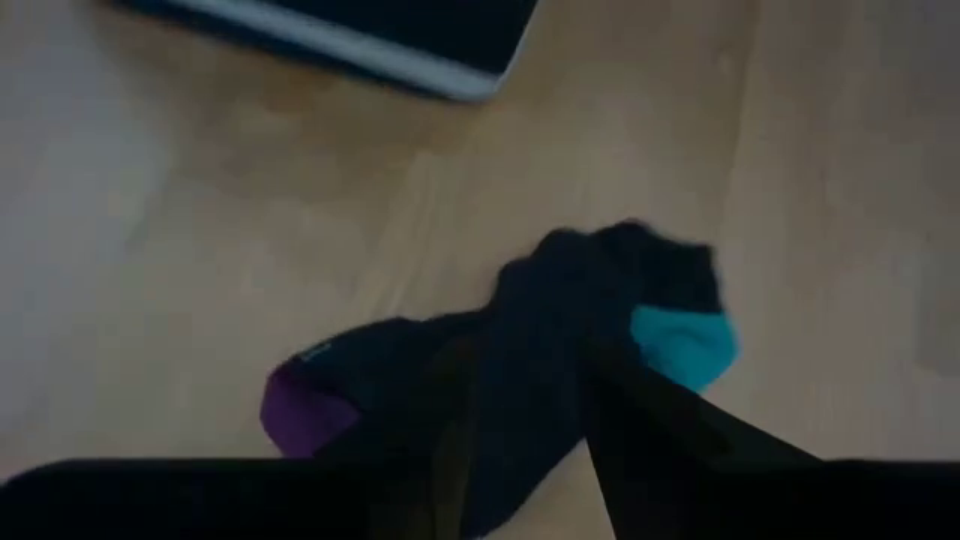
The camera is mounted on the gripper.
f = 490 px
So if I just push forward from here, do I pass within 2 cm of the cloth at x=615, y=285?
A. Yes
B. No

B

